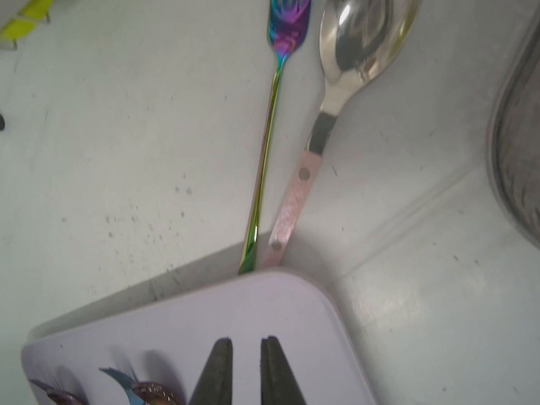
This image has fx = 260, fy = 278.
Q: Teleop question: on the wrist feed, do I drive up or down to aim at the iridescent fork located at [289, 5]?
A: up
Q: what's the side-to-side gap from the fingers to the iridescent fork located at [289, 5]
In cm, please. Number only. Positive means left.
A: -2.1
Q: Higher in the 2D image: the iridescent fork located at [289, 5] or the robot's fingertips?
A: the iridescent fork located at [289, 5]
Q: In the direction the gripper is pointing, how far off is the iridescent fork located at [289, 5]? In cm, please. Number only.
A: 11.4
